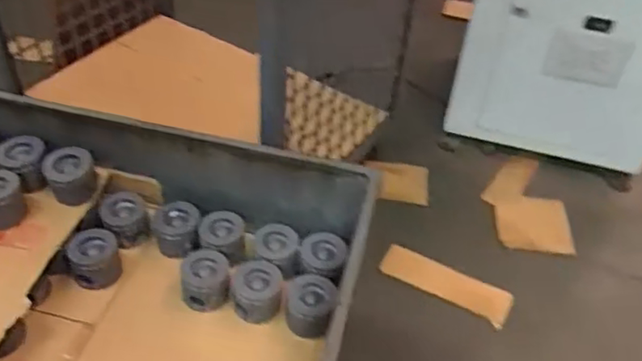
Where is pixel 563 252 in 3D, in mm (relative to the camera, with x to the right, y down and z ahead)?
(778, 232, 1976)

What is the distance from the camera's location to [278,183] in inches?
47.16

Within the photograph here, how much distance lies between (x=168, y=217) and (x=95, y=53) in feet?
4.083

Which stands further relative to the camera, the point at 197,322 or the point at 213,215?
the point at 213,215

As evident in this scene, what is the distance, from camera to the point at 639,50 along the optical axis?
1.864 meters

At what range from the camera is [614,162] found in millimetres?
2093

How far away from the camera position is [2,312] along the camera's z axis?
1.015 metres

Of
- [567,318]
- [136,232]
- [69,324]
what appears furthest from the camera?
[567,318]

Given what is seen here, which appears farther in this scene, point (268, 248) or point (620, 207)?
point (620, 207)

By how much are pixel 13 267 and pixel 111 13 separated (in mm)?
1343

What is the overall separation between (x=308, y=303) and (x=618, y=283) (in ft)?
4.070

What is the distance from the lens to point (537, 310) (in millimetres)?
1912

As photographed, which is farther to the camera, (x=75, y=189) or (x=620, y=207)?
(x=620, y=207)

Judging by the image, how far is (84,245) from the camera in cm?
115.7

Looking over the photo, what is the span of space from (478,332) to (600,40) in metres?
0.962

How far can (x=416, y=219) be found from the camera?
203.5 centimetres

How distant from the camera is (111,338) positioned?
1106mm

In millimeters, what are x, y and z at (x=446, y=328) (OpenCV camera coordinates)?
(368, 432, 1800)

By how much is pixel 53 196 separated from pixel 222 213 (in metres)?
0.331

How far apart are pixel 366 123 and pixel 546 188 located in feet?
2.222

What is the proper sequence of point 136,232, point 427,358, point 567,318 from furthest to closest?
point 567,318 → point 427,358 → point 136,232

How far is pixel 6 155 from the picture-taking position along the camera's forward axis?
1.195 meters

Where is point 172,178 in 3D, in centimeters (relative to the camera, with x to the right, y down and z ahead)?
(-30.5, -0.4, 126.6)
